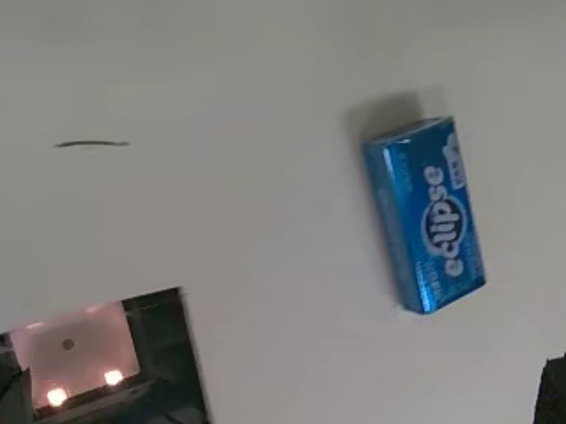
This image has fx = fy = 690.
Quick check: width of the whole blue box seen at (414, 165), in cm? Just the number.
3.8

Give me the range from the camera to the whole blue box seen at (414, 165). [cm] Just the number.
28.0

